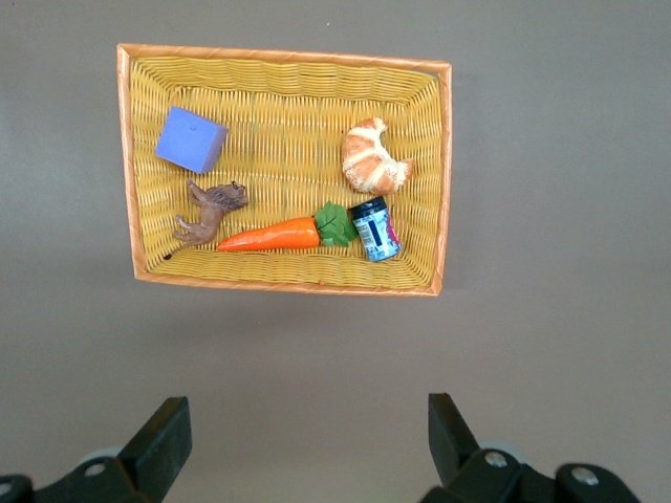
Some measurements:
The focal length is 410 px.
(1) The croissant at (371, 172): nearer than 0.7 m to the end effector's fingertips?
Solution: Yes.
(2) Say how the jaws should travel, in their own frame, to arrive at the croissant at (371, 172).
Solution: 0.056 m right; 0.120 m up; 0.362 m forward.
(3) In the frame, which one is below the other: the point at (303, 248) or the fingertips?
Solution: The fingertips.
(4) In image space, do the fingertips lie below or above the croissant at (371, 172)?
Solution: Below.
